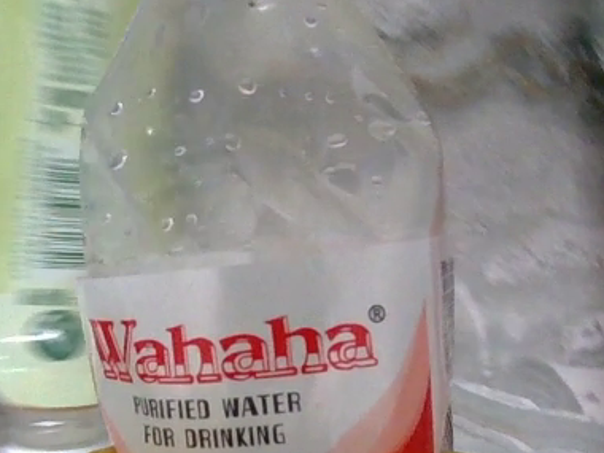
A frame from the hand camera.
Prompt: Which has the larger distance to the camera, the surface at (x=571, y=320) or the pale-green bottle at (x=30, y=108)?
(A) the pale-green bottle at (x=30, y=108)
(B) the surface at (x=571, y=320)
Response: B

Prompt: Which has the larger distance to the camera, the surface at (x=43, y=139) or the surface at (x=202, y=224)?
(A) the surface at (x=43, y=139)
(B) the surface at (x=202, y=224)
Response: A

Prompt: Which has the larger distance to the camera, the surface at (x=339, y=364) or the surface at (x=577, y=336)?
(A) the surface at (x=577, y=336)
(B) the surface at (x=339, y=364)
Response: A

